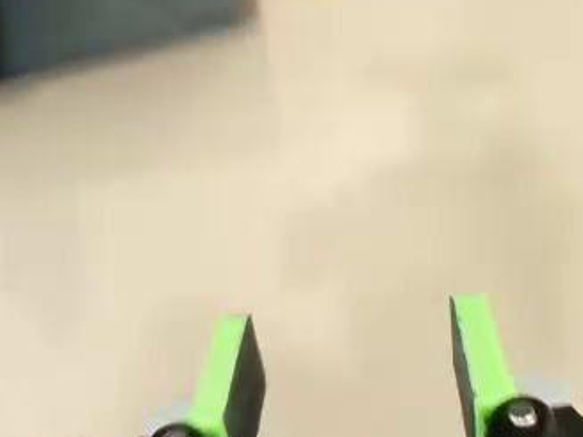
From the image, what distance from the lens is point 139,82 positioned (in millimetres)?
385

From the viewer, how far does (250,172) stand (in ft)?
1.25

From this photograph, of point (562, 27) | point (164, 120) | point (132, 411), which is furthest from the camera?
point (132, 411)

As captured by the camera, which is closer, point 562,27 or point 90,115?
point 562,27

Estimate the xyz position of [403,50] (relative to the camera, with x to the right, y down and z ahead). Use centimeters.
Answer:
(6.4, -9.6, 35.9)

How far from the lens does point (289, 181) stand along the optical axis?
14.89 inches

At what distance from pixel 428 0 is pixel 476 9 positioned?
0.03 metres

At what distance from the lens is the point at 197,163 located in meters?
0.39

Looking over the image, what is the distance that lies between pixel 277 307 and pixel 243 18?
174 millimetres

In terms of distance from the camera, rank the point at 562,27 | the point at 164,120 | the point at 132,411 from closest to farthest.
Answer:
1. the point at 562,27
2. the point at 164,120
3. the point at 132,411

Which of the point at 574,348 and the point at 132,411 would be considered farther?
the point at 132,411

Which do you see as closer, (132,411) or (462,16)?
(462,16)

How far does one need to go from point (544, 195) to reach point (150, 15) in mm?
241

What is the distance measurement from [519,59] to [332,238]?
15.1 centimetres

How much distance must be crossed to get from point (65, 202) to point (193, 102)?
108mm

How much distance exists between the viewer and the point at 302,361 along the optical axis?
15.41 inches

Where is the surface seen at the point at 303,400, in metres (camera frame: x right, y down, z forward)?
(0.007, 0.114, 0.395)

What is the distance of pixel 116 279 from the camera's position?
403 millimetres

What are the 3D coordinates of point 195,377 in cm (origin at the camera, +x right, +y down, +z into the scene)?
(-6.2, 10.2, 40.4)

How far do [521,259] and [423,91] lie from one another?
114 mm

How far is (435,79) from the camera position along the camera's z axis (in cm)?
35.8

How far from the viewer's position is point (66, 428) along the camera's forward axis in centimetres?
42.5

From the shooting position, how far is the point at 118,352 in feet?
1.34
